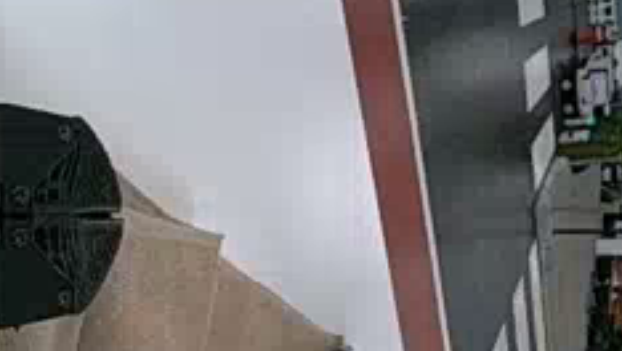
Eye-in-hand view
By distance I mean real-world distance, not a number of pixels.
Q1. What's the spatial distance between point [216, 105] and point [277, 264]?
A1. Approx. 6.1 inches.

Q2. Give an estimate of the distance between point [445, 152] and point [67, 17].
A2. Approx. 136.5 inches.

Q3. Please estimate how far point [482, 243] lies from point [562, 304].
A3. Approx. 153.2 inches.

Q4. Quick one: depth of point [67, 17]?
A4. Approx. 13.8 inches.

Q5. Need depth of point [277, 142] from the camera.
A5. Approx. 20.8 inches.

Q6. Ranking point [482, 243] and point [216, 105] by distance from the camera, which comes out farther?
A6. Point [482, 243].

